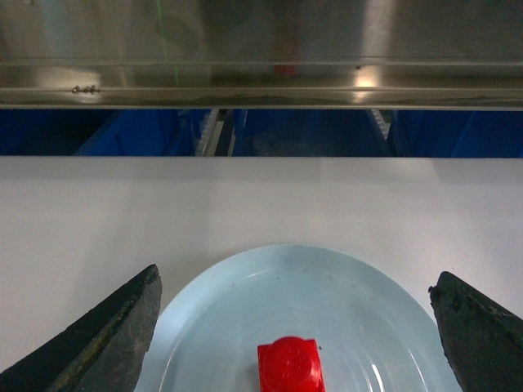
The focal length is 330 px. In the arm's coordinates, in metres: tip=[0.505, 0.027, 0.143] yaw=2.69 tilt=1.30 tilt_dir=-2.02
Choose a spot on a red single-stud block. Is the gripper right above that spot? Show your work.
Red single-stud block: pixel (292, 370)
Spot straight below the gripper: (291, 353)
Gap right in the image ≈ -0.001 m
Gap up in the image ≈ -0.006 m
Image right, in the arm's axes = (cos(yaw), sin(yaw)) = (cos(2.69), sin(2.69)) = (-0.900, 0.436)
Image up, in the arm's axes = (-sin(yaw), cos(yaw)) = (-0.436, -0.900)
Move = gap right * image right + gap up * image up = -0.001 * (-0.900, 0.436) + (-0.006) * (-0.436, -0.900) = (0.004, 0.005) m
Goal = tip + move = (0.505, 0.027) + (0.004, 0.005) = (0.509, 0.032) m
Distance to move = sqrt(0.004^2 + 0.005^2) = 0.006 m
Lined up (within 0.02 m)? 0.006 < 0.02, so yes
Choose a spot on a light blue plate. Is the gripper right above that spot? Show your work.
Light blue plate: pixel (270, 295)
Spot straight below the gripper: (291, 353)
Gap right in the image ≈ -0.011 m
Gap up in the image ≈ 0.058 m
Image right, in the arm's axes = (cos(yaw), sin(yaw)) = (cos(2.69), sin(2.69)) = (-0.900, 0.436)
Image up, in the arm's axes = (-sin(yaw), cos(yaw)) = (-0.436, -0.900)
Move = gap right * image right + gap up * image up = -0.011 * (-0.900, 0.436) + 0.058 * (-0.436, -0.900) = (-0.015, -0.057) m
Goal = tip + move = (0.505, 0.027) + (-0.015, -0.057) = (0.490, -0.030) m
Distance to move = sqrt((-0.015)^2 + (-0.057)^2) = 0.059 m
Lined up (within 0.02 m)? 0.059 >= 0.02, so no
